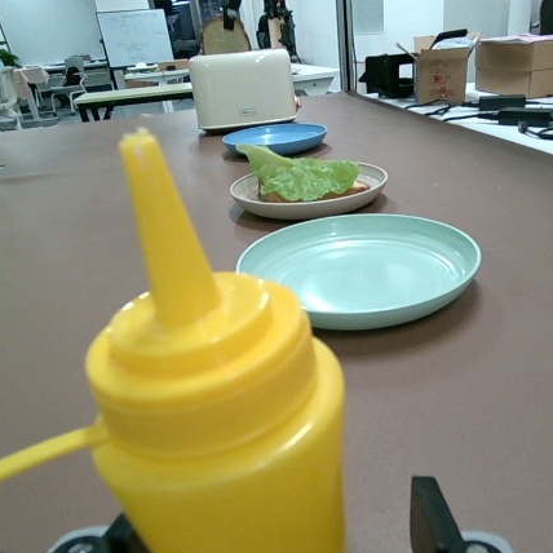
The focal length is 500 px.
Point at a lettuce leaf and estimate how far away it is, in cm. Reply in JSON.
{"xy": [302, 180], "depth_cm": 58.4}
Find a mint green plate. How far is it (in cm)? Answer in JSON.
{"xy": [366, 270], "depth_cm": 42.8}
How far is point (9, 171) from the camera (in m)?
0.95
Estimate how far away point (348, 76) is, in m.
1.64
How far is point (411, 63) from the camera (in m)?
1.51
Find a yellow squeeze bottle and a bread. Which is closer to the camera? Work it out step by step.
Yellow squeeze bottle: pixel (219, 393), depth: about 8.1 cm
Bread: pixel (359, 186), depth: about 60.6 cm
Depths: 8.1 < 60.6
Closer to the camera: yellow squeeze bottle
